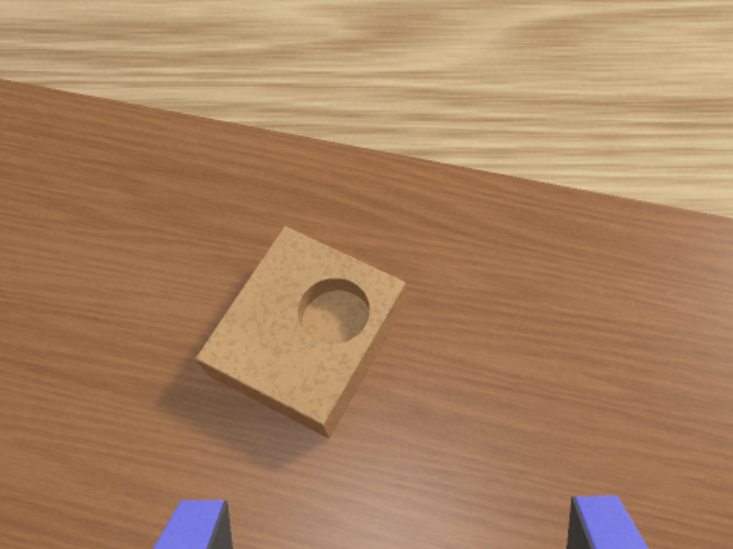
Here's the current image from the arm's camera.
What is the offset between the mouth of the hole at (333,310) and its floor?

1.2 cm

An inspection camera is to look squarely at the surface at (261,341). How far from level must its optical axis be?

90°

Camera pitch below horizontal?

63°

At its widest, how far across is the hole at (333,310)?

2.8 cm

